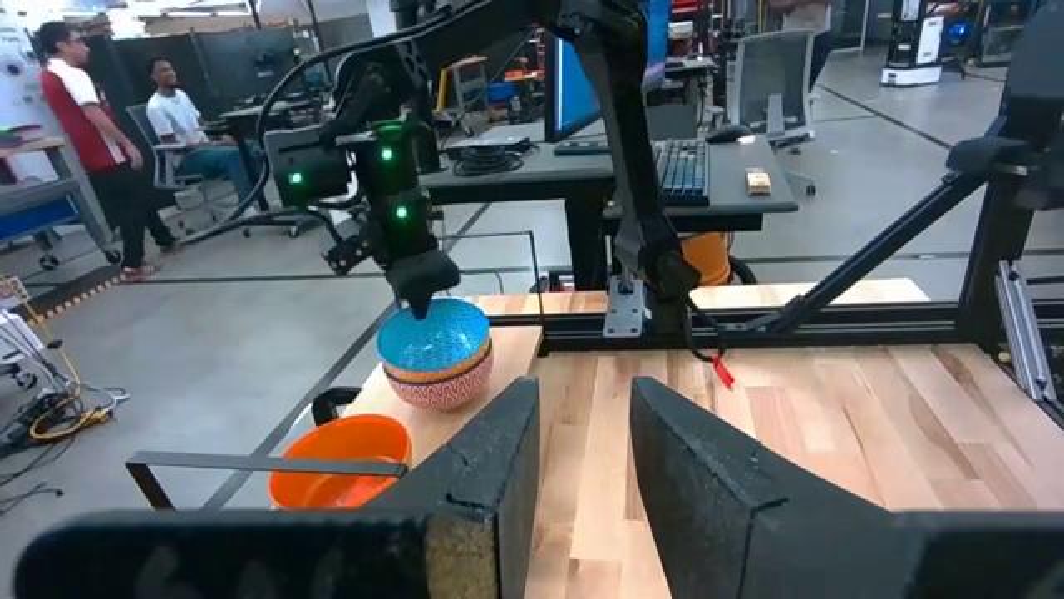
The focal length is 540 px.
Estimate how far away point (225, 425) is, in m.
2.204
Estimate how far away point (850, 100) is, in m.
5.468
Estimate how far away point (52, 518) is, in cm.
183.2
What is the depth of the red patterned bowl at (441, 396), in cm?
56.3
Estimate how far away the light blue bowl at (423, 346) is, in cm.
55.9
